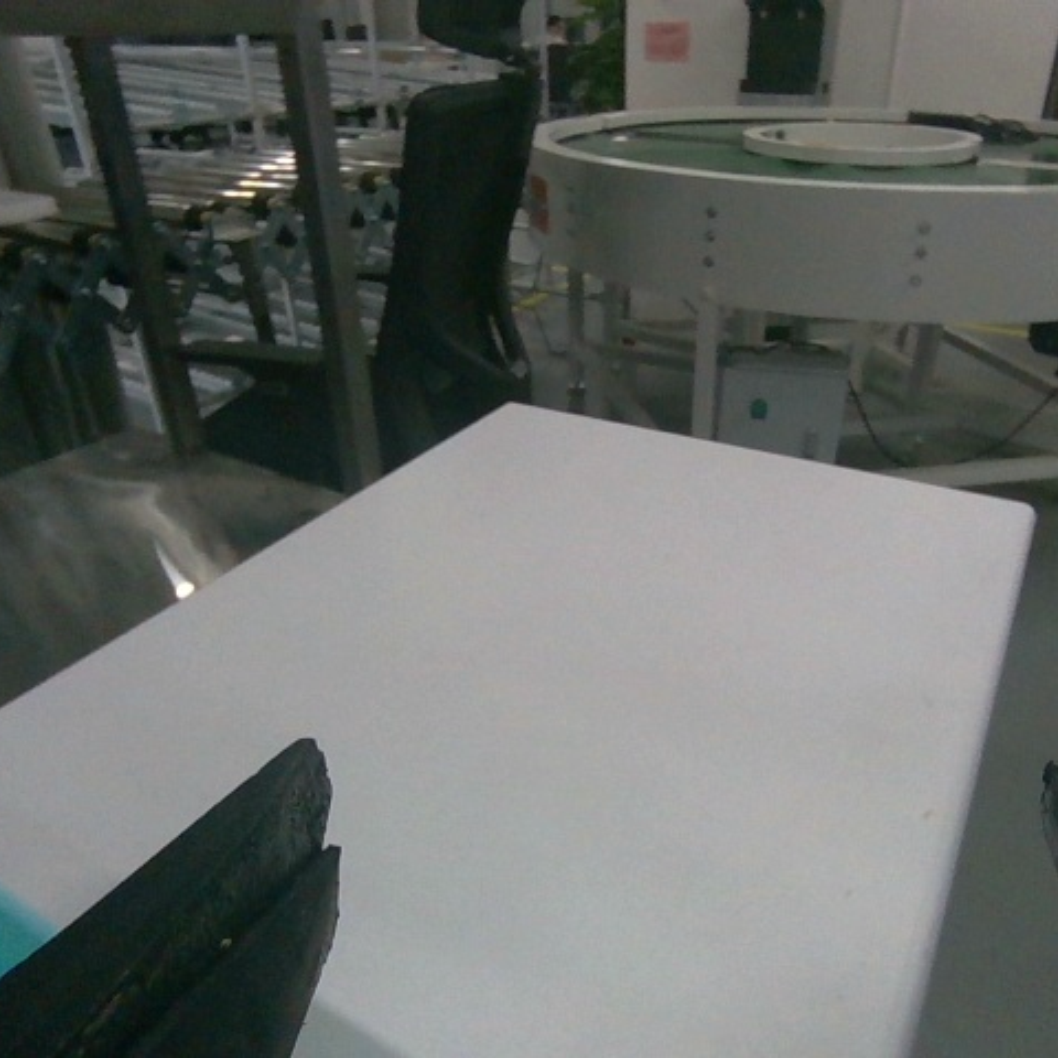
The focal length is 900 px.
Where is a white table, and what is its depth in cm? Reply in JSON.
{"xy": [624, 660], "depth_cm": 53.6}
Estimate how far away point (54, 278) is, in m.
1.406
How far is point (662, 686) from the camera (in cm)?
51.4
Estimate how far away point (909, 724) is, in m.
0.485
